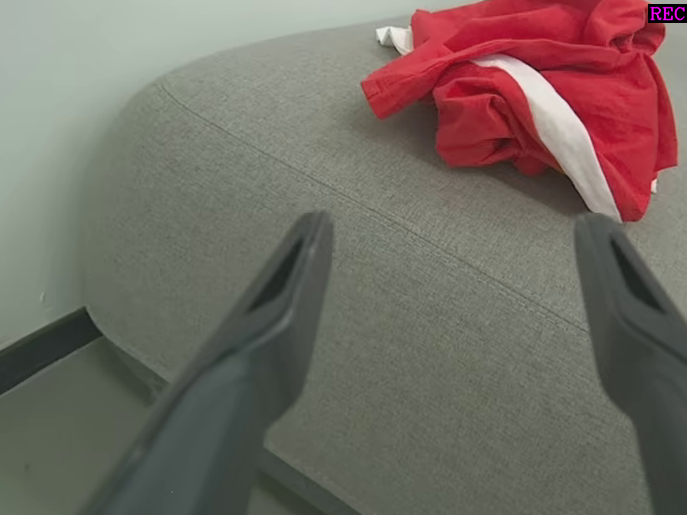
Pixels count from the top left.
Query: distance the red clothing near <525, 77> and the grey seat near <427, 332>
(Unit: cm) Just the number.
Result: 18.2
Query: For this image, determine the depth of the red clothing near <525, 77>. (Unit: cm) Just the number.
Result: 38.3
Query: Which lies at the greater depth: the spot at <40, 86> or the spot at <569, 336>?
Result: spot at <40, 86>
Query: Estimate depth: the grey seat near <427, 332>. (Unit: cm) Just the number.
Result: 39.6
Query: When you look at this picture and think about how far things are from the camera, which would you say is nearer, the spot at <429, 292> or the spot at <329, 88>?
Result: spot at <429, 292>
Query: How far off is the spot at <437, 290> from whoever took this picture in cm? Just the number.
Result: 39.2
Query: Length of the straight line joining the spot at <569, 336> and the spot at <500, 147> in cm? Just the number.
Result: 13.8
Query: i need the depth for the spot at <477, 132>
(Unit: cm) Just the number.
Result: 38.7
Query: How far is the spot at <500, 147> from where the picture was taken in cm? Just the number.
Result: 40.7
